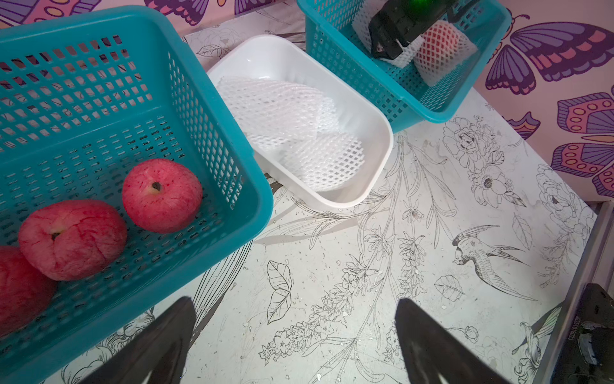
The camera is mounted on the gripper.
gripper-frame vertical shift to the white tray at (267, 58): 106 millimetres up
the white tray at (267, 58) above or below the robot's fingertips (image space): Above
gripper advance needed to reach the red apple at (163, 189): 122 millimetres
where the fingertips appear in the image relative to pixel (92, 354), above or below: Above
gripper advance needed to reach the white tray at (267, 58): 316 millimetres
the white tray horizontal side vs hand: Left
